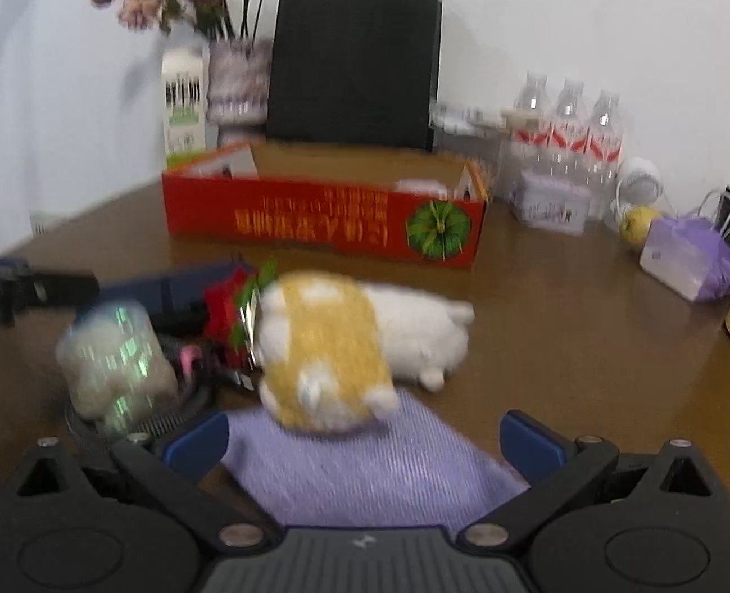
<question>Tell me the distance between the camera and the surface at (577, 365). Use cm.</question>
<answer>From the lens, the surface at (577, 365) is about 27.0 centimetres away.</answer>
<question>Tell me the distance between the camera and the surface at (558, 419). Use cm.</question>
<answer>From the lens, the surface at (558, 419) is about 22.2 centimetres away.</answer>
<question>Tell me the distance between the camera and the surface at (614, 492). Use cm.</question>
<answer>From the lens, the surface at (614, 492) is about 7.3 centimetres away.</answer>
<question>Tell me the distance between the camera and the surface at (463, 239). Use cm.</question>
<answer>From the lens, the surface at (463, 239) is about 37.8 centimetres away.</answer>
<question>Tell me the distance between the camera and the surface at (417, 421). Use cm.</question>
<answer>From the lens, the surface at (417, 421) is about 19.9 centimetres away.</answer>
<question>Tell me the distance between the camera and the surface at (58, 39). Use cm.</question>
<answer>From the lens, the surface at (58, 39) is about 73.9 centimetres away.</answer>
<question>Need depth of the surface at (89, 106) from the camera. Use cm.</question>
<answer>The surface at (89, 106) is at a depth of 81.3 centimetres.</answer>
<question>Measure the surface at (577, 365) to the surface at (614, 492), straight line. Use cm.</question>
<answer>As the crow flies, the surface at (577, 365) to the surface at (614, 492) is 21.9 centimetres.</answer>
